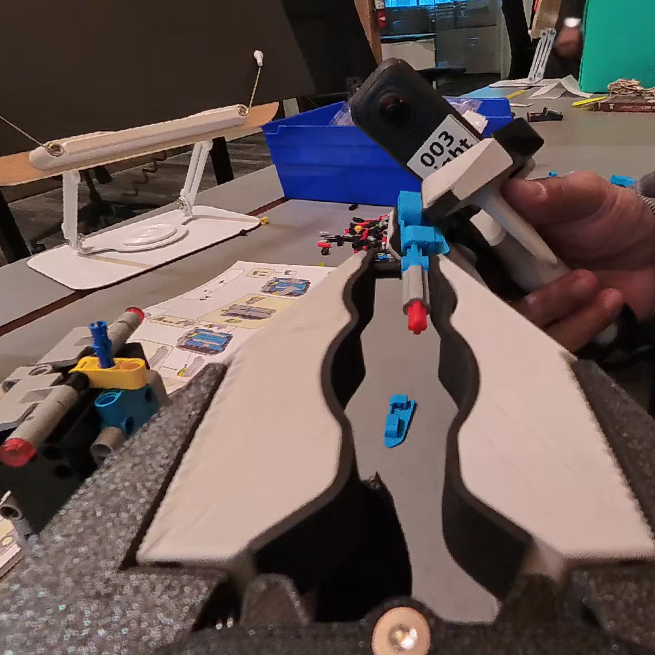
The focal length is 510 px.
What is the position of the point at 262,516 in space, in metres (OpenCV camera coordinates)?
(-0.007, 0.025, 0.071)

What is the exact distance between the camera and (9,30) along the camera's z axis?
18.39 inches

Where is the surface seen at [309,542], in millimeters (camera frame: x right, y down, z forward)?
(-1, 28, 71)

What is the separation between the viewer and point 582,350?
268 mm

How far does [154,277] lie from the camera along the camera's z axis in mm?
553

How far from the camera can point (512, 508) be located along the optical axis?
2.61 inches

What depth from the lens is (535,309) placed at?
0.794 ft

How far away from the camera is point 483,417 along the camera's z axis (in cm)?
8.0

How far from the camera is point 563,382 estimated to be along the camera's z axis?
0.085 metres

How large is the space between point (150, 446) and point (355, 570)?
167 millimetres

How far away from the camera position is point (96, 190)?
9.051 feet

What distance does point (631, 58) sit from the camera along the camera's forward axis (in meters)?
1.173

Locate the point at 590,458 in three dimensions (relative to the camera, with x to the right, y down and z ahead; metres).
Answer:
(0.039, 0.019, 0.071)
